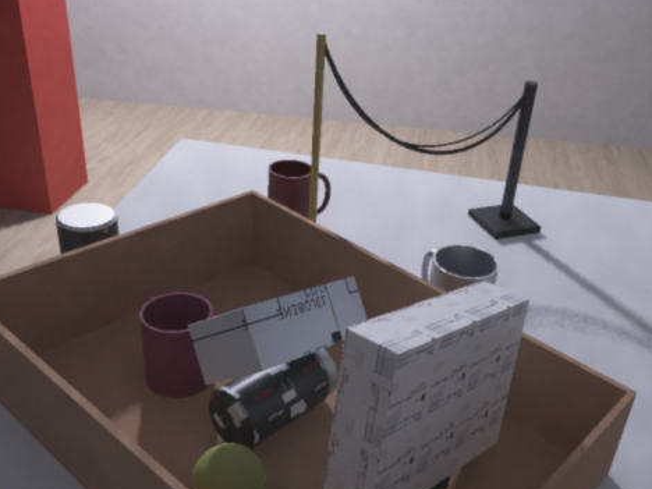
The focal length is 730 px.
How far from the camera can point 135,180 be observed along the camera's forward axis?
2.747m

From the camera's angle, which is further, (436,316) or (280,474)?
(280,474)

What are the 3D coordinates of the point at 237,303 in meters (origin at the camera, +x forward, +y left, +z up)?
(1.030, 0.120, -0.081)

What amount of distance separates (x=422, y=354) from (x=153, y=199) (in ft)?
2.632

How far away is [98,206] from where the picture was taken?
1.023m

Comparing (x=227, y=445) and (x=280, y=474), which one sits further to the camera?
(x=280, y=474)

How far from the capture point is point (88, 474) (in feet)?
2.383

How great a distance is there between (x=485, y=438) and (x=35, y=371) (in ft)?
1.463

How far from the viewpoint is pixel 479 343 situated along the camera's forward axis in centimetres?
66.8

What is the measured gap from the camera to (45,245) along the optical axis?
232.1cm

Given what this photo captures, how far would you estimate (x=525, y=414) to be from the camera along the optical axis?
82.6cm

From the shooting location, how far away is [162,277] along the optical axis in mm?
1009

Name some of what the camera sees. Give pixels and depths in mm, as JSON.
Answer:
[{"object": "jar", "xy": [272, 399], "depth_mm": 772}, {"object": "mug", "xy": [173, 348], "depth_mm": 825}, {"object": "box", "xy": [420, 397], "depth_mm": 616}]

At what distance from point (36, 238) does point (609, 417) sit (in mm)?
2034

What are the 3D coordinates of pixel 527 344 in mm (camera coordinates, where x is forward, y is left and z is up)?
(792, -224, -112)

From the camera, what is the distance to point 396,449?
61.3 cm

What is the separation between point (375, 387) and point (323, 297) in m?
0.175
